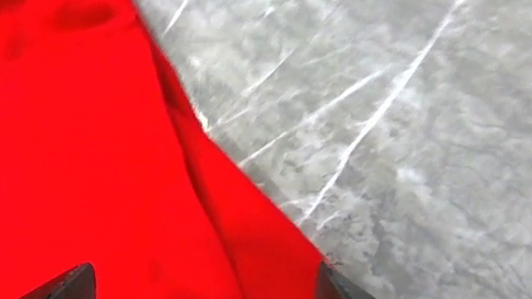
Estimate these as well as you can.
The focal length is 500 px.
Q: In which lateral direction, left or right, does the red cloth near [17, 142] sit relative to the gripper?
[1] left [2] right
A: 1
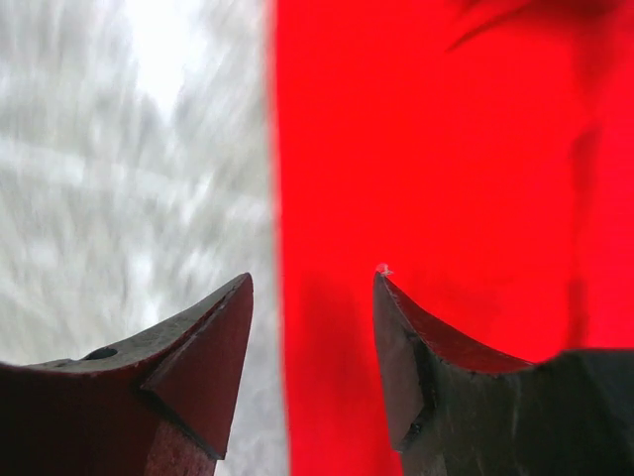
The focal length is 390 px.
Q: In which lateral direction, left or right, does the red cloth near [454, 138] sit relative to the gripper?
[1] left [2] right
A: 2
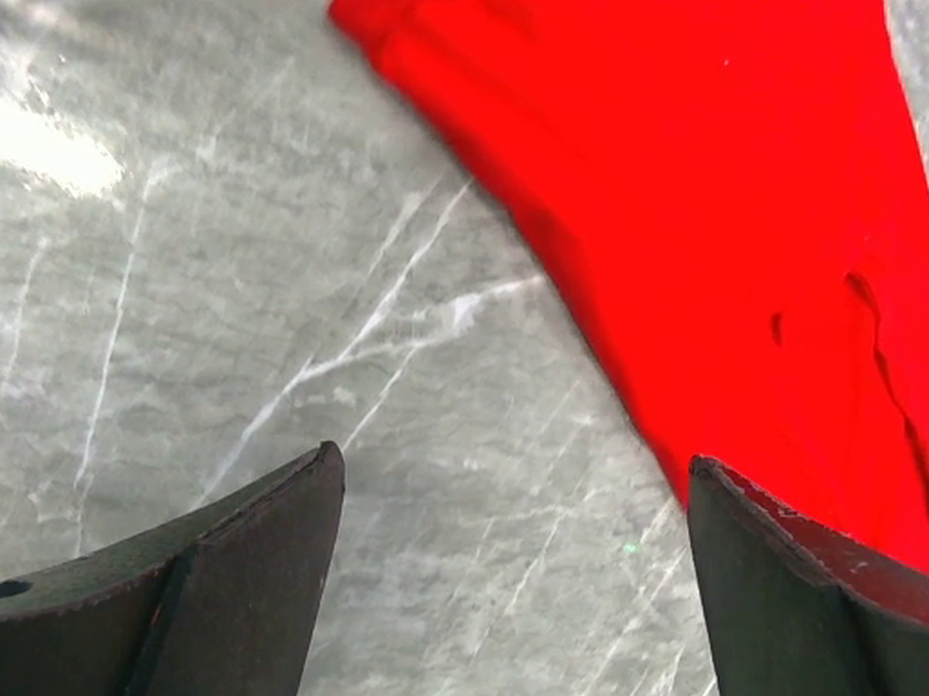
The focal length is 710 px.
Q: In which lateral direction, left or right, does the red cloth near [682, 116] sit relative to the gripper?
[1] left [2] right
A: 2
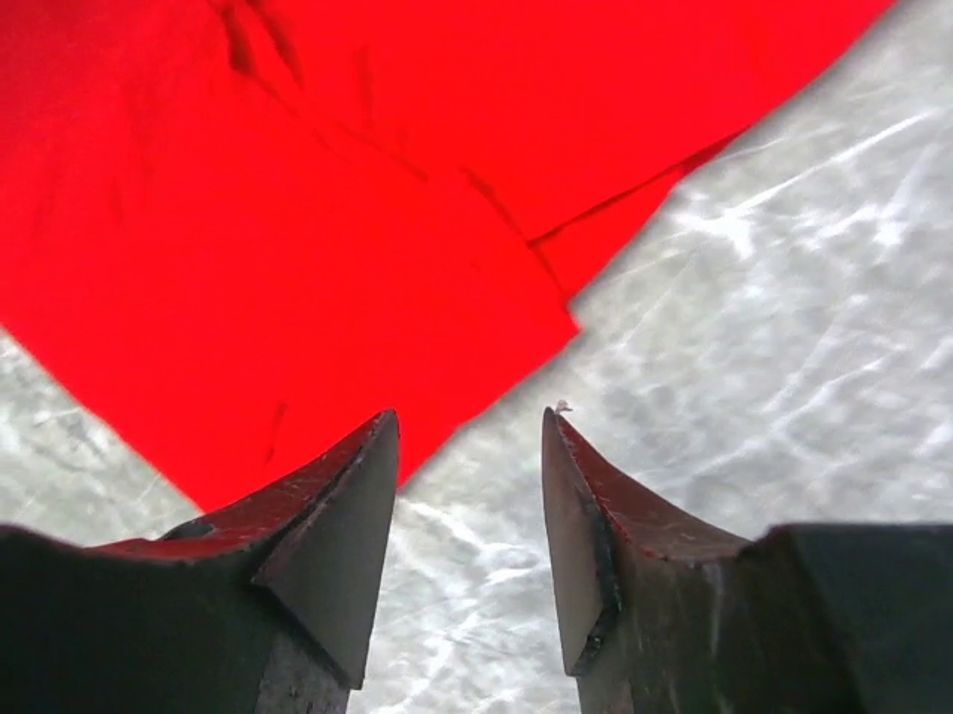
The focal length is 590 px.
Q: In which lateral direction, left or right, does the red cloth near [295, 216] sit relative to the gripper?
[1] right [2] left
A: 2
